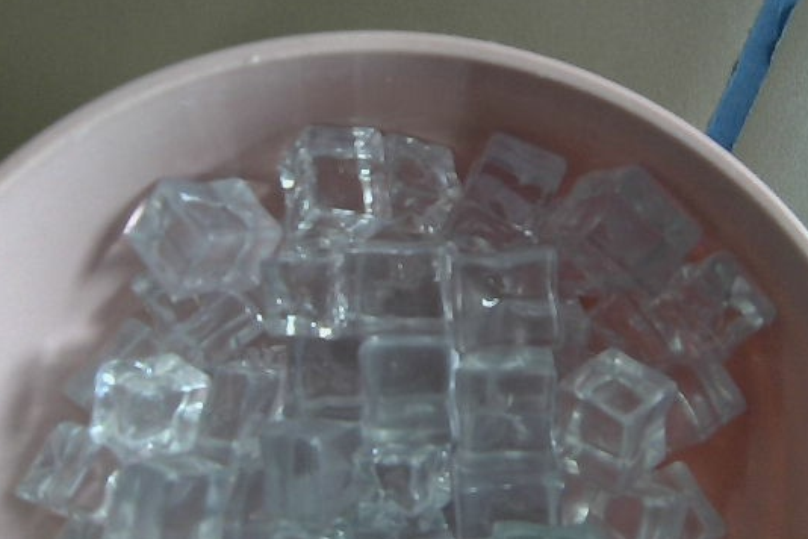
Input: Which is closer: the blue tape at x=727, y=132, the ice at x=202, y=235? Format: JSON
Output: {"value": "ice"}
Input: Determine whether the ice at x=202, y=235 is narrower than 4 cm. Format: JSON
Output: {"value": true}
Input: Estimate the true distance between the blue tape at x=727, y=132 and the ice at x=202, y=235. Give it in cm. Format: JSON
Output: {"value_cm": 15.9}
